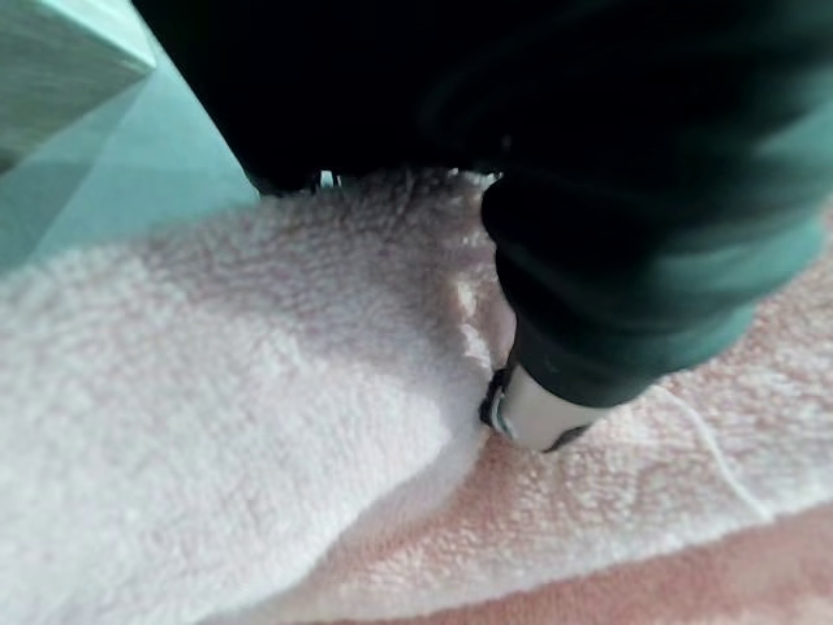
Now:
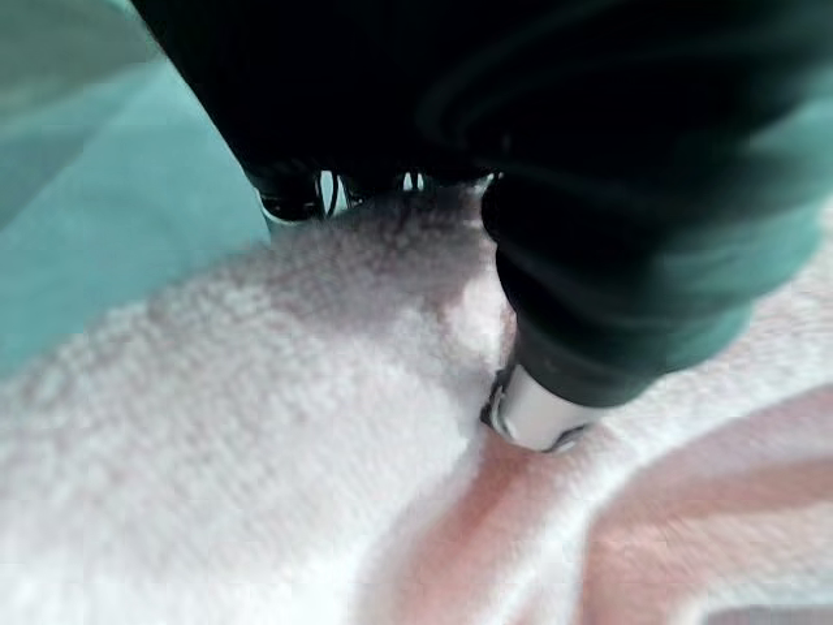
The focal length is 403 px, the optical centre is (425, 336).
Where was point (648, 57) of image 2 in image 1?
on the gripper
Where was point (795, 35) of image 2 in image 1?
on the gripper
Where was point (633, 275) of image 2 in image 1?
on the gripper
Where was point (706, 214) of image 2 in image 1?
on the gripper
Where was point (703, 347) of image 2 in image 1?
on the gripper
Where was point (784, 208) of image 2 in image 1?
on the gripper
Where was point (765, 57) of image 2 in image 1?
on the gripper
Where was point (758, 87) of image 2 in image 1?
on the gripper
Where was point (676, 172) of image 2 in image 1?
on the gripper
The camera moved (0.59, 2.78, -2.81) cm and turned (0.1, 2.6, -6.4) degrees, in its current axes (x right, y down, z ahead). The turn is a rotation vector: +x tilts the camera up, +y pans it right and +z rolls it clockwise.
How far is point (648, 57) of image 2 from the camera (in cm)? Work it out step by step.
Match in image 1: it moves with the camera, so can't triangulate
Depth ≈ 4.7 cm
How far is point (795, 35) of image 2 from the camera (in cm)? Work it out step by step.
Match in image 1: it moves with the camera, so can't triangulate
Depth ≈ 3.9 cm
